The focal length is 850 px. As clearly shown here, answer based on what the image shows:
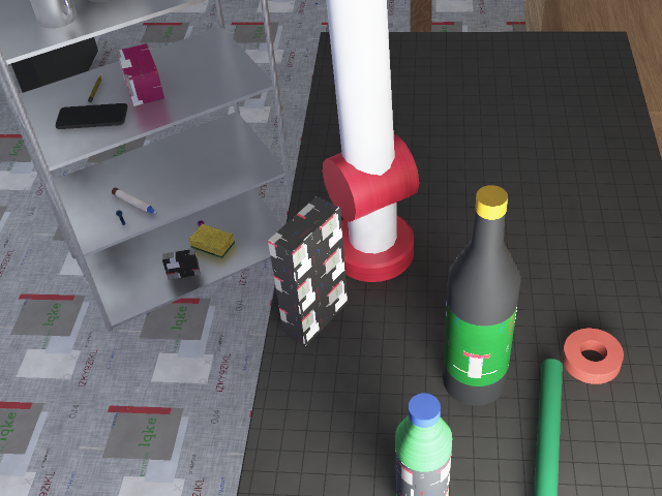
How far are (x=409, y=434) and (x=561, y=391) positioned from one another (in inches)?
10.22

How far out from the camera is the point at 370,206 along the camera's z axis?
1.05 meters

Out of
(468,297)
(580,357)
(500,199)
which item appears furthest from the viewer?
(580,357)

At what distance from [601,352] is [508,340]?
0.575ft

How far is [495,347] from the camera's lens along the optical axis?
921 millimetres

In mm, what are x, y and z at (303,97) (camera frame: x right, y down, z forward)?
(-86, -474, 2680)

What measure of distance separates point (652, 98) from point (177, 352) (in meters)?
1.23

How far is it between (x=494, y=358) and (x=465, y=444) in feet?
0.36

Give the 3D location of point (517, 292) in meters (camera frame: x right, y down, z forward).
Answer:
(0.195, 0.047, 0.881)

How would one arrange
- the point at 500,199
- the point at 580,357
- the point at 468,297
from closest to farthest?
the point at 500,199 < the point at 468,297 < the point at 580,357

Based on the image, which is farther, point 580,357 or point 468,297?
point 580,357

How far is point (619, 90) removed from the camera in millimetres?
1405

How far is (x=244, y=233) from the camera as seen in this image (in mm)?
2260

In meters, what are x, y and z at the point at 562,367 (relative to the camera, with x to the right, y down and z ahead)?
(0.276, 0.143, 1.007)

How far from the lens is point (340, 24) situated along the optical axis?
0.90m

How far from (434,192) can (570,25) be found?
3.462ft

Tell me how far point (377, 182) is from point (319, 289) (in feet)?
0.49

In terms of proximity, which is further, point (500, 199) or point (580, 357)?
point (580, 357)

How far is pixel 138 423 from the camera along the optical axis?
6.162 feet

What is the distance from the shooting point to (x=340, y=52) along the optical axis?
0.93 m

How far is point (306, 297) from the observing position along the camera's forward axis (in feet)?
3.35

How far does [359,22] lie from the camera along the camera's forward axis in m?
0.90
